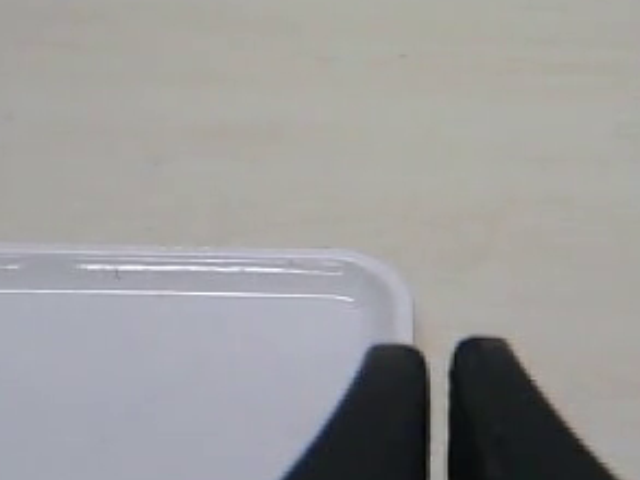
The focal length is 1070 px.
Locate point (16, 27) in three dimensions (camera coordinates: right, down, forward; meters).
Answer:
(-0.165, -0.117, 0.598)

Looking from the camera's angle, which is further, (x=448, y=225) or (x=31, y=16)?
(x=31, y=16)

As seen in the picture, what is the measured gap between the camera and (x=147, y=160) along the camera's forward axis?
491 millimetres

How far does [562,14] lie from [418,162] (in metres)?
0.176

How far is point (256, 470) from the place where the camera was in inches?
14.19

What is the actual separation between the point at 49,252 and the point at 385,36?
23.8 centimetres

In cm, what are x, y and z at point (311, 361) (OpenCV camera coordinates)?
(-0.3, 4.4, 39.4)

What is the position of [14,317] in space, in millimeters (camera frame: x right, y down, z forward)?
(-115, 29, 420)

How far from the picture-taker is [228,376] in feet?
1.285

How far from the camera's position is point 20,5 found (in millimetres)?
617

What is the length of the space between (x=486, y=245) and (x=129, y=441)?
0.523 feet

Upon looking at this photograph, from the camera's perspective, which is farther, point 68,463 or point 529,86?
point 529,86

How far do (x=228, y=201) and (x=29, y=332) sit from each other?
0.323ft

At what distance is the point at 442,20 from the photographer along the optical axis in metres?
0.598

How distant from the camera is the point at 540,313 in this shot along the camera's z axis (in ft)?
1.325

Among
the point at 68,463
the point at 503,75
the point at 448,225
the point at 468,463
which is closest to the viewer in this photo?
the point at 468,463

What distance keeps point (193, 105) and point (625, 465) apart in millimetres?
278

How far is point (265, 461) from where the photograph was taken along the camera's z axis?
363 mm

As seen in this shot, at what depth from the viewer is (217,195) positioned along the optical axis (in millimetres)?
468

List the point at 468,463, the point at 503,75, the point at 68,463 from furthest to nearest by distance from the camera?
the point at 503,75 > the point at 68,463 > the point at 468,463

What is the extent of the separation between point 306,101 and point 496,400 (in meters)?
0.439

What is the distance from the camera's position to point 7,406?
0.388m

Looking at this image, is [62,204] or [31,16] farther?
[31,16]
